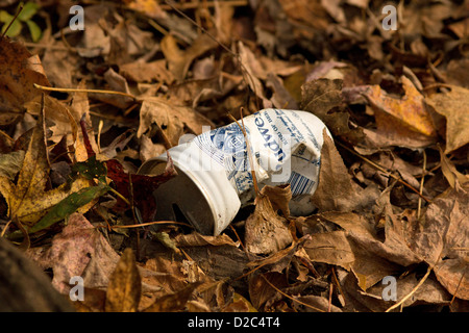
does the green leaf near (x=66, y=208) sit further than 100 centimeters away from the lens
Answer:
no
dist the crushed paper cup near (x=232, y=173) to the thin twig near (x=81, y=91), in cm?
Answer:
roughly 15.0 centimeters
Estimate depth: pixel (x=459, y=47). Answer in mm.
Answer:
roughly 709 millimeters
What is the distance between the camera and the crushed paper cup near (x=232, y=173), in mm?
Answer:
roughly 493 millimeters
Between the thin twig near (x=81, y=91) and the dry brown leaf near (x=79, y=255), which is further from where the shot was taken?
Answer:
the thin twig
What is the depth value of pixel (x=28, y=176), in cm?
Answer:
roughly 46.7 centimeters
